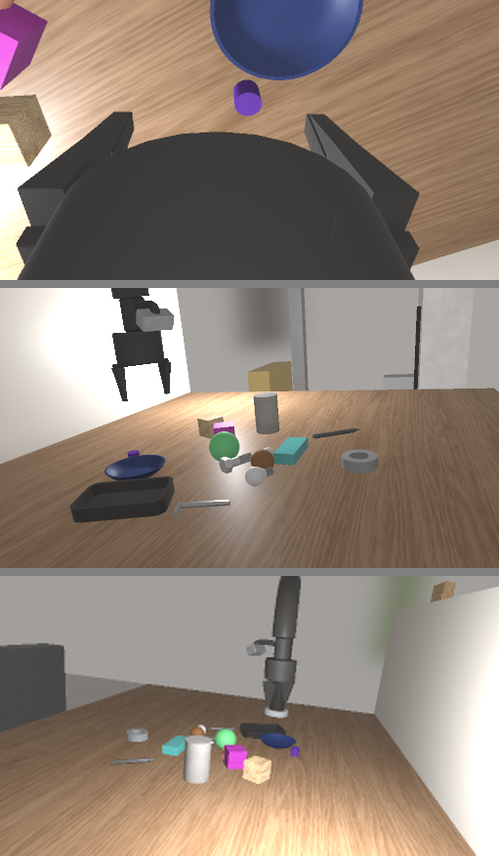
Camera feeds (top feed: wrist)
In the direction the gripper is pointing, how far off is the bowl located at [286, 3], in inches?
5.1 in
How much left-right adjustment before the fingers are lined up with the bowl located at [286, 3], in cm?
Right 4.8 cm
